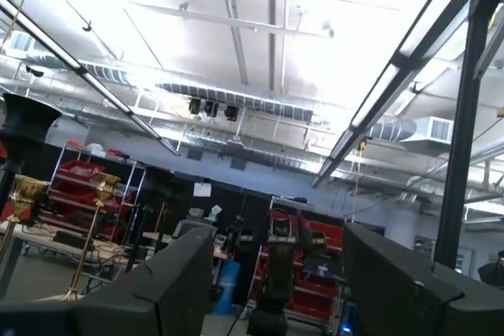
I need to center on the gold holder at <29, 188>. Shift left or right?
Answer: Should be left.
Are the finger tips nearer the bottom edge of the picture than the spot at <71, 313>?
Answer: No.
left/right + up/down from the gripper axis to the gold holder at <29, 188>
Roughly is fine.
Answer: You'd move 24 cm left and 6 cm down.
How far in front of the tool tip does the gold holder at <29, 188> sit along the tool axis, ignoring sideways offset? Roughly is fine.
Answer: Around 21 cm to go.
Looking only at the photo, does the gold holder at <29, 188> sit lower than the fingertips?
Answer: No.
